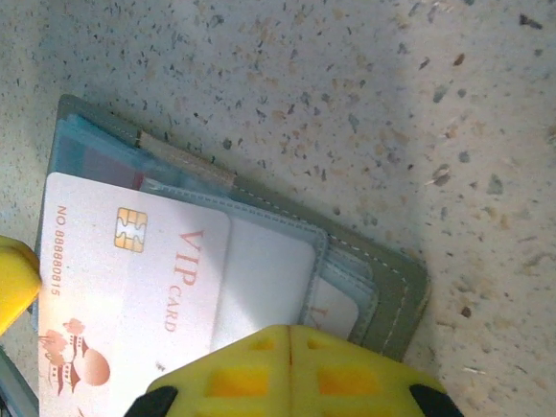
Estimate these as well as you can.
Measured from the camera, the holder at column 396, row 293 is 8.2 cm away.
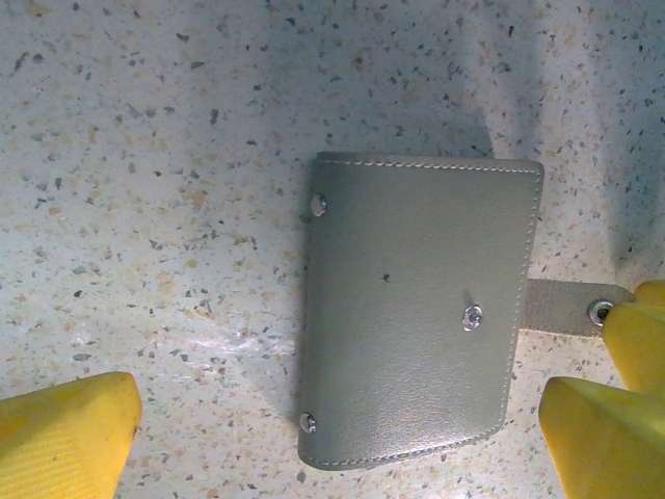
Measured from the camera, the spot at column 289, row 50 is 11.9 cm away.
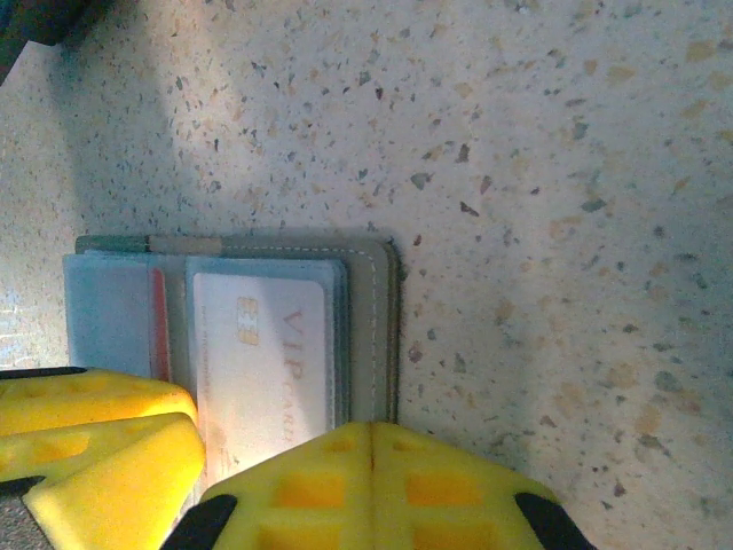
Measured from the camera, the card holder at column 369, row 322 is 9.3 cm away.
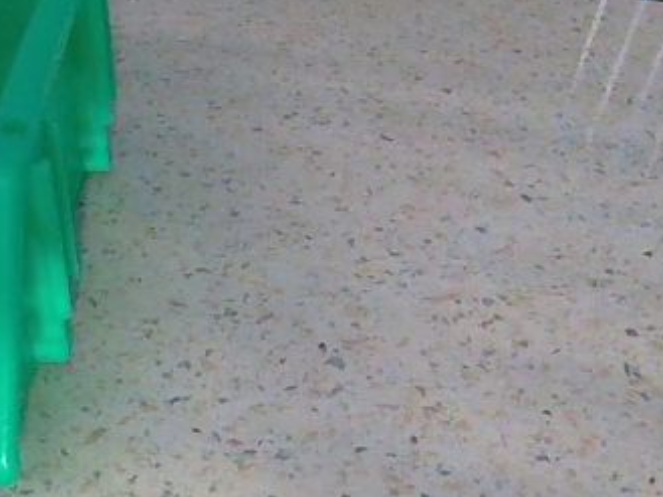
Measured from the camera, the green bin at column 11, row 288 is 15.4 cm away.
